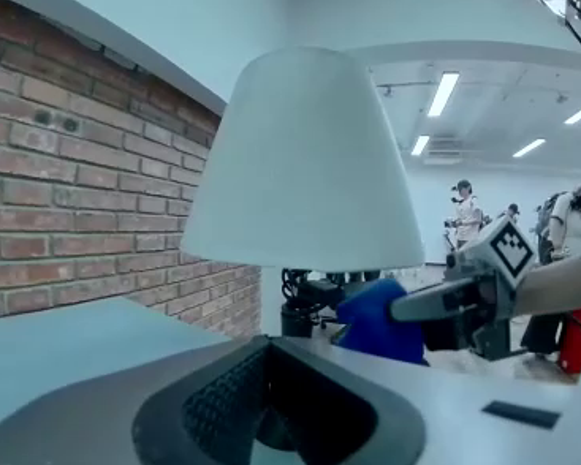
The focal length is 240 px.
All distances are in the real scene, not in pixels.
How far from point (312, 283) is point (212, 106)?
863 millimetres

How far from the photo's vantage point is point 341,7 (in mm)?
1295

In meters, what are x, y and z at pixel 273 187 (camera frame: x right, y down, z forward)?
(-0.010, -0.026, 0.137)

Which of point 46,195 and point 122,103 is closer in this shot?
point 46,195

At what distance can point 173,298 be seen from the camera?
30.83 inches

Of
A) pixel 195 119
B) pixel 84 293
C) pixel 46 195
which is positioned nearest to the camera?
pixel 46 195

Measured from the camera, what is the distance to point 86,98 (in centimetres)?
43.2

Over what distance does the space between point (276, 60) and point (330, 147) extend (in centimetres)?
8.9

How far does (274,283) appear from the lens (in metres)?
1.44

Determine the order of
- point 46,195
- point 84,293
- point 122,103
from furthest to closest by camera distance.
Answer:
point 122,103, point 84,293, point 46,195

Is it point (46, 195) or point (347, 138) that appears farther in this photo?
point (46, 195)

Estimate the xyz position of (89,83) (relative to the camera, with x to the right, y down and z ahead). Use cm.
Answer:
(-51.9, -38.7, 42.9)

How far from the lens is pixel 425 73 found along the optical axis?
2.68 m

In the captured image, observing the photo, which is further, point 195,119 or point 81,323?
point 195,119

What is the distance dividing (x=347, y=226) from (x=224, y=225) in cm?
7.3

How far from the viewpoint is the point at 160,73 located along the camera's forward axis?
0.57 metres

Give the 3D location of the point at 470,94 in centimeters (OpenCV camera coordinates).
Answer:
(288.9, -210.9, 296.4)

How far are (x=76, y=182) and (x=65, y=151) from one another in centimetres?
8.3

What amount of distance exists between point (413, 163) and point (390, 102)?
2.43 metres

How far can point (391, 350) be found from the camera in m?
0.25

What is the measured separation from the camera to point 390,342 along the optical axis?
0.25 metres

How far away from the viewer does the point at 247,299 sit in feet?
4.27

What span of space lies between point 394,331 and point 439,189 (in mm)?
6193
